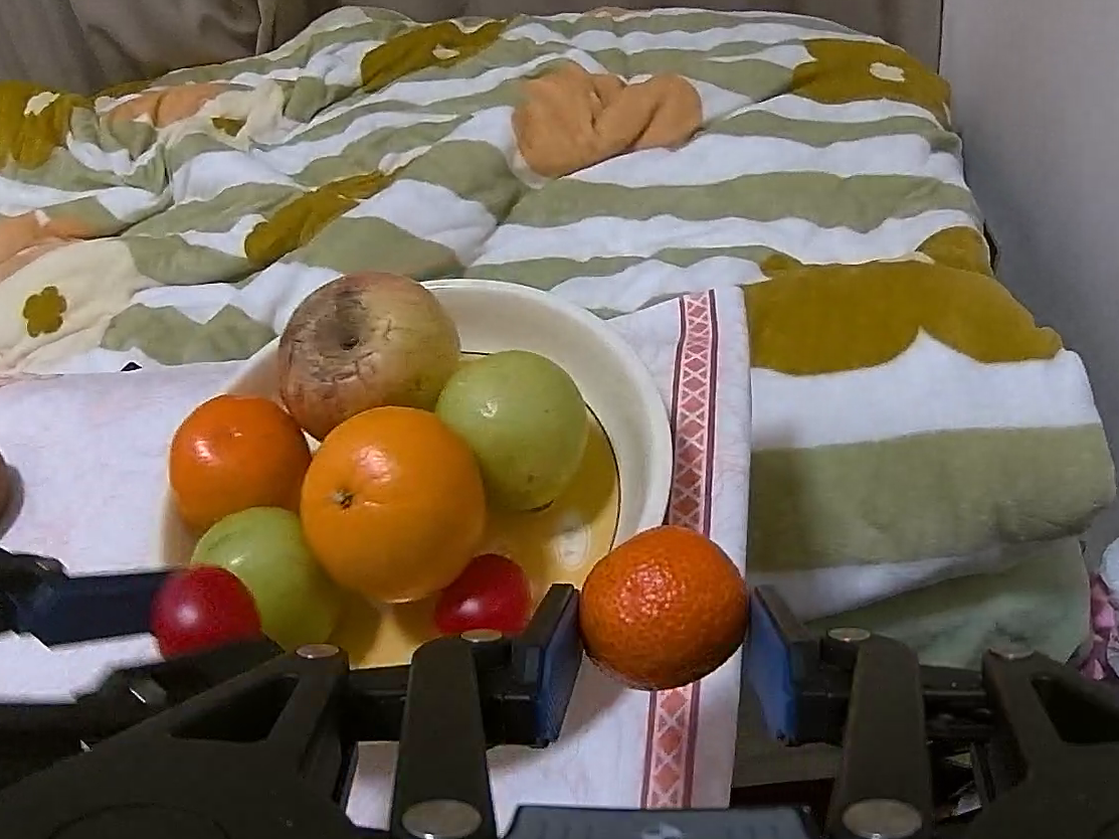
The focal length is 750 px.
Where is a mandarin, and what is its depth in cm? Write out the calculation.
Pixel: (665, 607)
Edge pixels: (589, 657), (734, 565)
Apparent size = √((734 - 589)² + (657 - 565)²) = 172 px
Physical size ≈ 3.1 cm
Distance from the camera = focal length × physical size / apparent size = 750 × 3.1 / 172 = 13.5 cm
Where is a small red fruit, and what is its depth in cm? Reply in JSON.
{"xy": [484, 594], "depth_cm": 22.2}
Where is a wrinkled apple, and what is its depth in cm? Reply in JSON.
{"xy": [368, 352], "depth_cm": 25.0}
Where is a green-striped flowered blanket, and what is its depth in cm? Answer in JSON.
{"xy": [549, 189], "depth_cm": 76.3}
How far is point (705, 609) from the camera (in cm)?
12.8
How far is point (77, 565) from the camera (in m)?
0.264
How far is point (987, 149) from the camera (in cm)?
97.0
